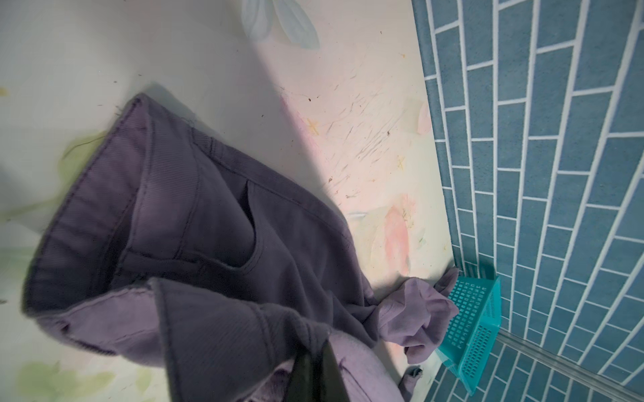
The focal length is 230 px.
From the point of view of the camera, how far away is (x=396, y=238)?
454 millimetres

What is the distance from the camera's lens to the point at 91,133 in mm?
154

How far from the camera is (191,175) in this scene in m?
0.168

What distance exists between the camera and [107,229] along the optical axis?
6.41 inches

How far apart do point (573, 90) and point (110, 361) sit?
588mm

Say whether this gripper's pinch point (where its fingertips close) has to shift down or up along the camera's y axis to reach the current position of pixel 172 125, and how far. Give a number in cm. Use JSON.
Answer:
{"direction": "up", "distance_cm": 11.3}

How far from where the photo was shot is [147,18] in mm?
161

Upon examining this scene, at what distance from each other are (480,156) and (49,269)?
58.5 centimetres

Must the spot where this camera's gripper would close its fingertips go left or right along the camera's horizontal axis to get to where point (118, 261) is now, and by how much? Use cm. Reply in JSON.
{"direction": "left", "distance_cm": 14.4}

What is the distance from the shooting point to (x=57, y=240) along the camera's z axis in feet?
0.489

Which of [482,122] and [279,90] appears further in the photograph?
[482,122]

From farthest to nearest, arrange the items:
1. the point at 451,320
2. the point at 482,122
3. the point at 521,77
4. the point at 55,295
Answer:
the point at 451,320, the point at 482,122, the point at 521,77, the point at 55,295

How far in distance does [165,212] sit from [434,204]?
545mm

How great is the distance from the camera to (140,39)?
6.32 inches

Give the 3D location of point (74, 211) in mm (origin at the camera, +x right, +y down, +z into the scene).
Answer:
(-162, -2, 151)

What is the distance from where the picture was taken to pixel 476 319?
553 mm

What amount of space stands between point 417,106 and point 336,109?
0.667ft

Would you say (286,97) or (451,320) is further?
(451,320)

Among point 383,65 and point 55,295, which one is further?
point 383,65

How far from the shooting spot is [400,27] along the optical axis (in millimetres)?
339

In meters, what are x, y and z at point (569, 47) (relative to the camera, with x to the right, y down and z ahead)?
(0.310, -0.191, 0.276)

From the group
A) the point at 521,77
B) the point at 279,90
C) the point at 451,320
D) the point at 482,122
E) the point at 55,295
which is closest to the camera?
the point at 55,295

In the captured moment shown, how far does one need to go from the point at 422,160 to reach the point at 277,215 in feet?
1.149

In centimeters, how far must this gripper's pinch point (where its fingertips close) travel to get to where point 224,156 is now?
16.4

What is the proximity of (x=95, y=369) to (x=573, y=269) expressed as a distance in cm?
78.8

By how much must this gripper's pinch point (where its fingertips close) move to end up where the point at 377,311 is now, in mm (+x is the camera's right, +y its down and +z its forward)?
(104, 98, 278)

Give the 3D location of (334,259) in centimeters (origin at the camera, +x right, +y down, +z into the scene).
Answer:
(2.5, 5.6, 30.0)
